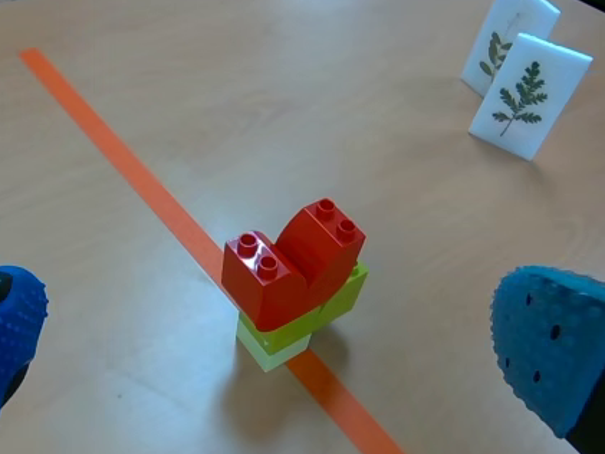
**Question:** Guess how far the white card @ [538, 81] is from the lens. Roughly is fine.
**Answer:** 17 inches

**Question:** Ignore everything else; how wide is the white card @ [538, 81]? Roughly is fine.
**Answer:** 2 inches

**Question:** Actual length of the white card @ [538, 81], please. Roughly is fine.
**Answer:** 3 inches

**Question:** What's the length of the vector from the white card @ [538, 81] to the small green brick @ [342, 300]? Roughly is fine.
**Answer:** 10 inches

